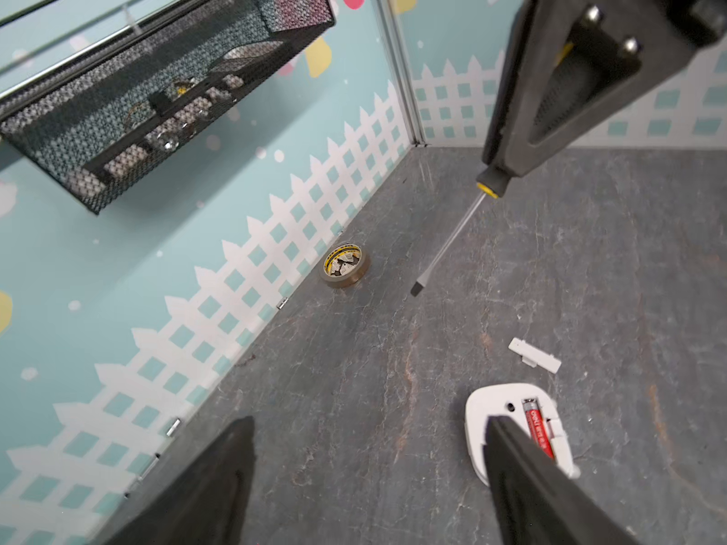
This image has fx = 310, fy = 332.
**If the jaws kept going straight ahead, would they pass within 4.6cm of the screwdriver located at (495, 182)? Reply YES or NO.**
NO.

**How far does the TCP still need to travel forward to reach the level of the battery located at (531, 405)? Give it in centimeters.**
Along the tool axis, the battery located at (531, 405) sits beyond the tool tip by 15.5cm.

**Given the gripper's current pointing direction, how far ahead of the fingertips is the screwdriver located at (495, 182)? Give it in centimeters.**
The gripper's remaining advance to be level with the screwdriver located at (495, 182) is 11.2cm.

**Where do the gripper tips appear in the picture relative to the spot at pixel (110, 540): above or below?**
The gripper tips appear above the spot at pixel (110, 540) in the picture.

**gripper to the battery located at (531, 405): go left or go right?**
For alignment with the battery located at (531, 405), the direction of travel is right.

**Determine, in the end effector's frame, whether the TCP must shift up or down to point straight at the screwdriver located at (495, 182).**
In the tool frame, pointing straight at the screwdriver located at (495, 182) requires the gripper to move up.

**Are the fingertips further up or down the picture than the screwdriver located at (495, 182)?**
The fingertips are further down in the picture.

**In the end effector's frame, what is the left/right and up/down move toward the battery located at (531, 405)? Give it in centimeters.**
The in-plane displacement from the gripper axis to the battery located at (531, 405) amounts to 17.1cm to the right and 17.4cm down.

